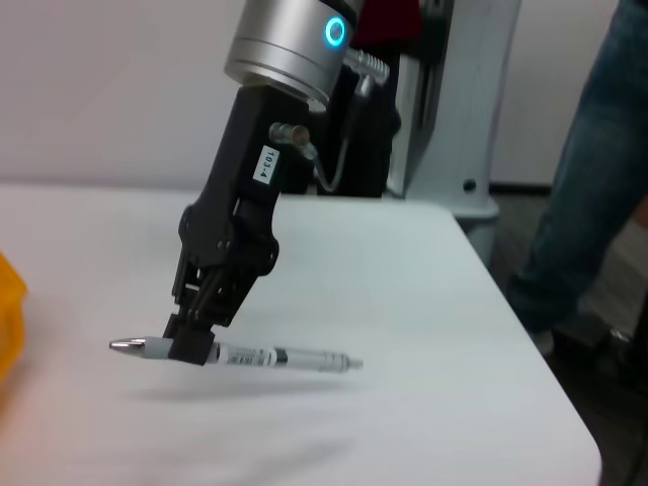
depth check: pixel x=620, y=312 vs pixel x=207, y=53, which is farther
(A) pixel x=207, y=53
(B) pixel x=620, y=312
(B) pixel x=620, y=312
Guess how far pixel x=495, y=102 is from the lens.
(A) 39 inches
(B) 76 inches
(B) 76 inches
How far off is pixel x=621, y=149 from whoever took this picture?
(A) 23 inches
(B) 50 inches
(B) 50 inches
